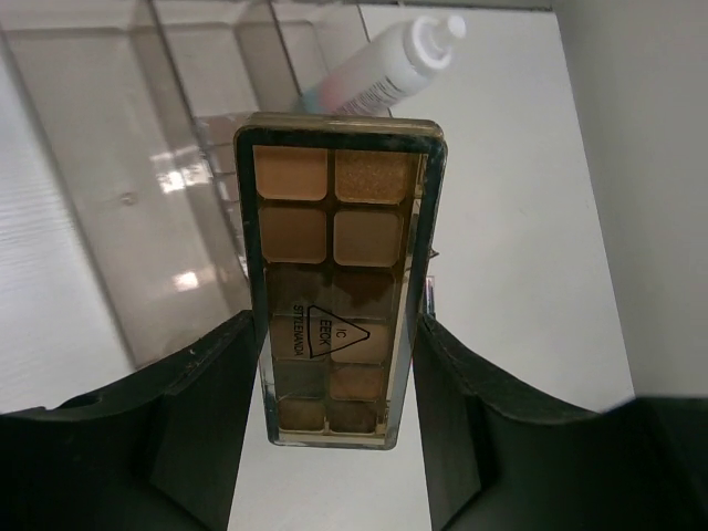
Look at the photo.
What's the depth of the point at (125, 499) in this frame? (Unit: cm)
6.6 cm
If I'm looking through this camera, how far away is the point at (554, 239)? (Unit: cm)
56.6 cm
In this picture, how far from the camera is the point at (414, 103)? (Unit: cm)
43.8 cm
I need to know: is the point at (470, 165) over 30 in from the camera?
Nope
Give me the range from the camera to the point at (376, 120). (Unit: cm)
10.5 cm
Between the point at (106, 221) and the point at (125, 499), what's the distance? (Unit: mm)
257 mm
